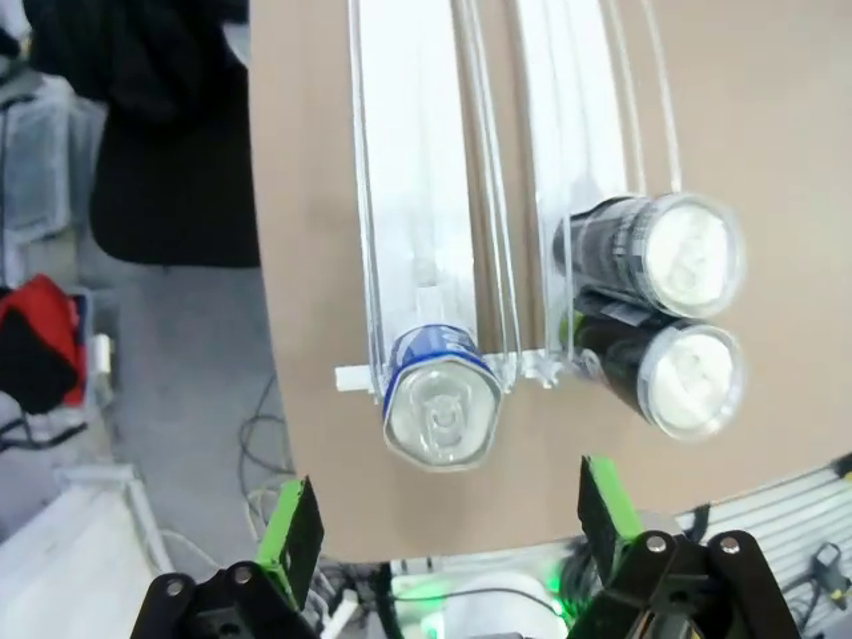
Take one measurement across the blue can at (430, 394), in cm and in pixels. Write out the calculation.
Real size ≈ 4.7 cm
Edge pixels: (388, 388), (498, 406)
Size in pixels = √((498 - 388)² + (406 - 388)²) = 111 px
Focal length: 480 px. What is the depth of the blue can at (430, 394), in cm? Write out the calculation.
Distance = focal length × real size / size in pixels = 480 × 4.7 / 111 = 20.3 cm
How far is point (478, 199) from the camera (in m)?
0.319
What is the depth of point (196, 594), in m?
0.089
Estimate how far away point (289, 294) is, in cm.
32.6
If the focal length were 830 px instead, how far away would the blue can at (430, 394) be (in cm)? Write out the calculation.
Distance = focal length × real size / size in pixels = 830 × 4.7 / 111 = 35.1 cm
